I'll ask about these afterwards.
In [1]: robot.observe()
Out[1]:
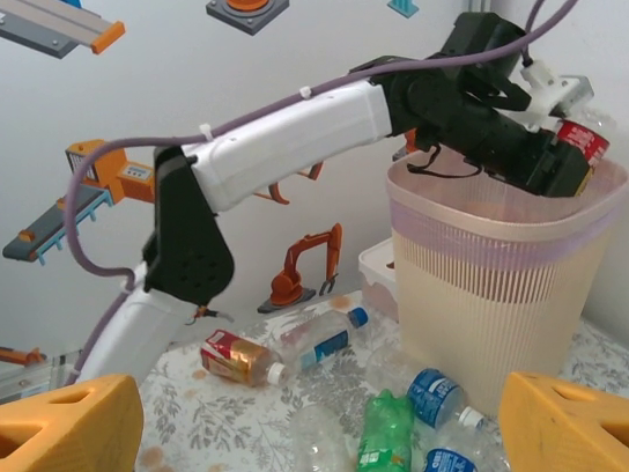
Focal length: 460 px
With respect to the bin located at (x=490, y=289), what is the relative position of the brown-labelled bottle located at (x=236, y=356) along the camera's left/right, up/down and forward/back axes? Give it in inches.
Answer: Left: 12.0 in / down: 4.7 in / forward: 6.8 in.
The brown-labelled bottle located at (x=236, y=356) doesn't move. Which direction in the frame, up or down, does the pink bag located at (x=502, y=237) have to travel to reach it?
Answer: Down.
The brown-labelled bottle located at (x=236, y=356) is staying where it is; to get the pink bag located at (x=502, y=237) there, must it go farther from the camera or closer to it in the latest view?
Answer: Farther.
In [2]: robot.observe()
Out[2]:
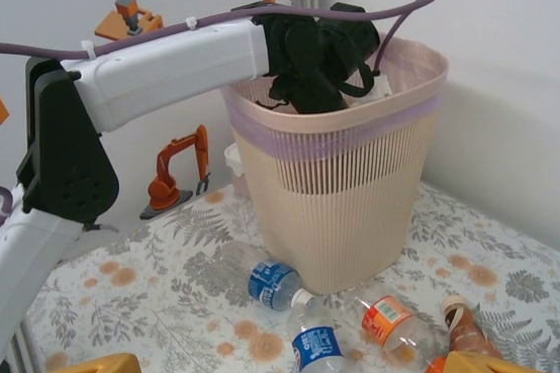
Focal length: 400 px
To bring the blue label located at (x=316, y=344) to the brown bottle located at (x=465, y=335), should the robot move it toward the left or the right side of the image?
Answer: Right.
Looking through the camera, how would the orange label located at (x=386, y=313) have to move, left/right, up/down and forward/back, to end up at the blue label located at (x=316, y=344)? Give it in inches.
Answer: Left: 3.5 in / down: 1.2 in / back: 0.8 in.
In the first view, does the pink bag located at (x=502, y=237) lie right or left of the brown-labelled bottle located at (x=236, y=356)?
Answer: Right.
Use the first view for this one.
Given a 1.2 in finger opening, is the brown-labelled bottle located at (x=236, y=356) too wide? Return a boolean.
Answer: True
